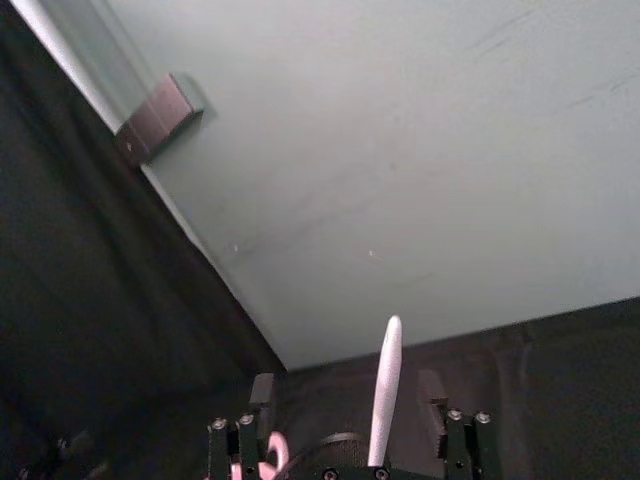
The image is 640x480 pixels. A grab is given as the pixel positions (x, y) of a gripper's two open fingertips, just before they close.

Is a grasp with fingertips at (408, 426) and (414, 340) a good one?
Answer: Yes

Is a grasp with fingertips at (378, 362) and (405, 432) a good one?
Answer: Yes

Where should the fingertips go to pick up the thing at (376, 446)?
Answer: [[364, 378], [432, 410]]

